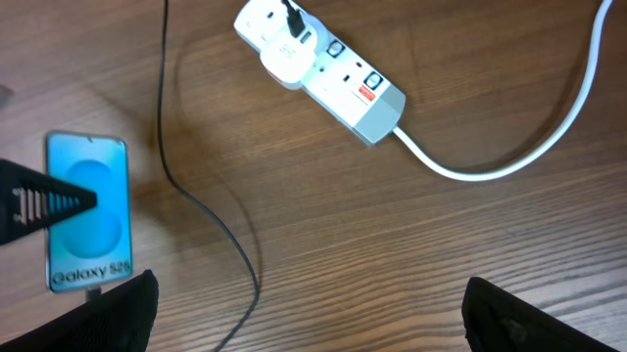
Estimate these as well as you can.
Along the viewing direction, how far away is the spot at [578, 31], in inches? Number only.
13.8
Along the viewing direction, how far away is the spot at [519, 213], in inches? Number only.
13.7
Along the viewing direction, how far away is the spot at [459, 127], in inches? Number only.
14.0
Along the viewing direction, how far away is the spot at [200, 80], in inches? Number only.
14.6
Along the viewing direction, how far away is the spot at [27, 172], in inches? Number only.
9.8
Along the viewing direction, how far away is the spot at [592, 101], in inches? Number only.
13.7
